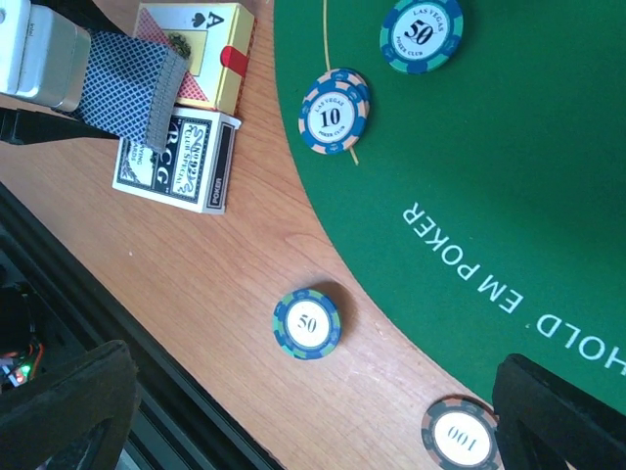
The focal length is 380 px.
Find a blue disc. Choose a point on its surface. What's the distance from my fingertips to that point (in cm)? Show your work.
Where the fingertips would meet: pixel (317, 370), depth ≈ 9.5 cm
Blue disc: pixel (307, 323), depth ≈ 21.8 cm
Ahead = object depth - fingertip depth = 21.8 - 9.5 = 12.3 cm
Right of the fingertips ≈ -0.4 cm
Down from the fingertips ≈ 1.7 cm
Total distance = √(ahead² + right² + down²) = √(12.3² + (-0.4)² + 1.7²) = 12.4 cm
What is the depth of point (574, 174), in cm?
17.1
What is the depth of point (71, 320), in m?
0.331
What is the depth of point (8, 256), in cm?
36.5
